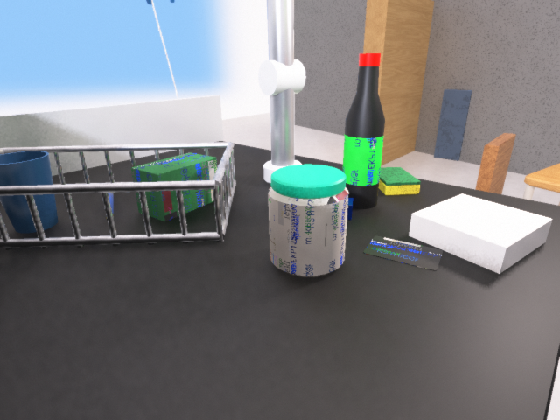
Is it the case that the jar @ (307, 219) is closer to the camera than the card @ (404, 252)? (yes/no)

yes

If you stretched a string from the sponge @ (397, 182) straight to the jar @ (307, 219), how long would it be?

32.0 centimetres

Camera distance of the sponge @ (397, 182)?

61.6 centimetres

Tell me how far into the scene the bottle @ (364, 136) sits, measured from the camera.

52.4 centimetres

Estimate, in the real 3D scene, the distance from the card @ (404, 252) to the bottle @ (364, 136).

18.7 centimetres

Camera distance of pixel (108, 164)?

65.9 centimetres

Quick one: depth of pixel (559, 332)?

30.7 centimetres

Which object, pixel (250, 360) or pixel (113, 180), has more distance to the camera?

pixel (113, 180)

